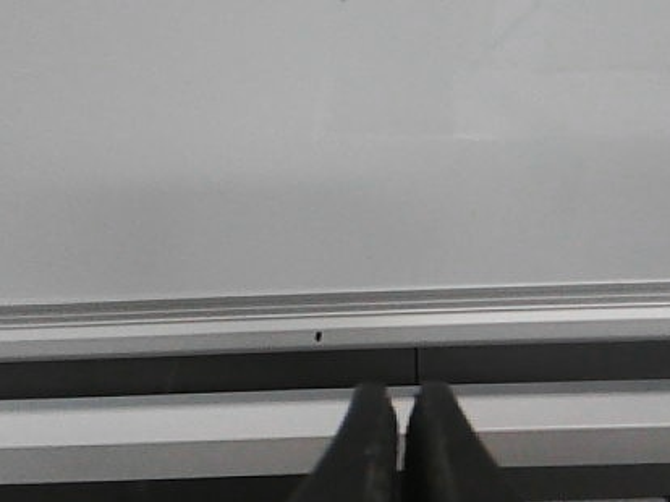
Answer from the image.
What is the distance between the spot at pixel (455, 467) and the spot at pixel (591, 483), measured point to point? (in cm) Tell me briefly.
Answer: From the spot at pixel (455, 467) to the spot at pixel (591, 483) it is 21 cm.
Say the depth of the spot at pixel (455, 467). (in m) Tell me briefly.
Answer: The z-distance from the camera to the spot at pixel (455, 467) is 0.09 m.
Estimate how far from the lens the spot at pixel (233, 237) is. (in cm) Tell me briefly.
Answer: The z-distance from the camera to the spot at pixel (233, 237) is 22 cm.
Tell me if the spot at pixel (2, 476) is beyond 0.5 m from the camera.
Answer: Nope
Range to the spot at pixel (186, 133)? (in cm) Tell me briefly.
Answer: The spot at pixel (186, 133) has a depth from the camera of 20 cm.
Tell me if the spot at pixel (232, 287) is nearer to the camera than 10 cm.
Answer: Nope
